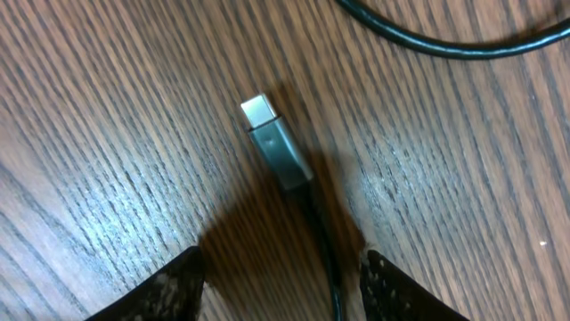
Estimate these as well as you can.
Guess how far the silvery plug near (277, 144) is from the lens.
85 millimeters.
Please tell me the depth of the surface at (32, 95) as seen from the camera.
Around 87 millimeters.
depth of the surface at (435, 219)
About 98 millimeters.
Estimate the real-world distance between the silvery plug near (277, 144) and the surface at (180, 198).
Roughly 37 millimeters in a straight line.
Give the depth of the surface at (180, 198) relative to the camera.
Maybe 94 millimeters.
